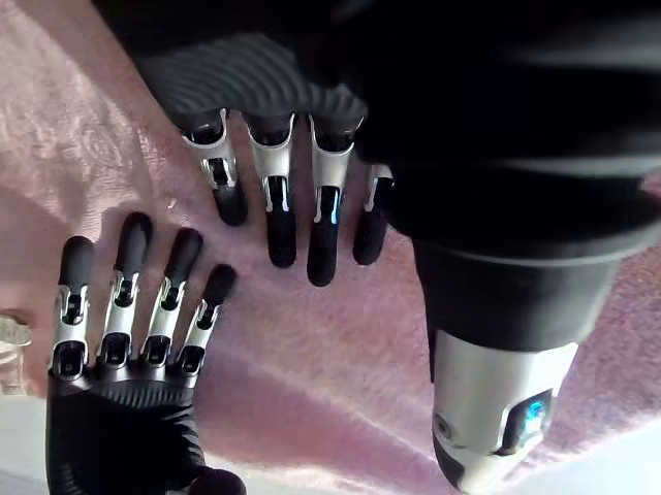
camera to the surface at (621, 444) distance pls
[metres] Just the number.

0.155

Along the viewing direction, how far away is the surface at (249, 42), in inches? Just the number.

2.6

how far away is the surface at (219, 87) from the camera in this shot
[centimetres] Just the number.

7.8

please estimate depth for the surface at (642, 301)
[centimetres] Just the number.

15.2

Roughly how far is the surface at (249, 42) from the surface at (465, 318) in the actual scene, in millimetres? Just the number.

76

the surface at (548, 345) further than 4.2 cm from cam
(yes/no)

Yes.

